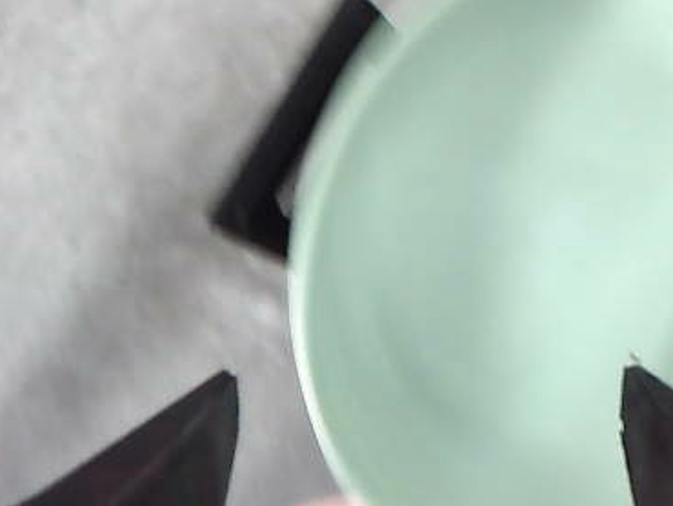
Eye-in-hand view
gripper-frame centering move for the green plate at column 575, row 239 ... 4.9 cm to the right, then 3.8 cm down.
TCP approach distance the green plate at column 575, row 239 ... 14.3 cm.
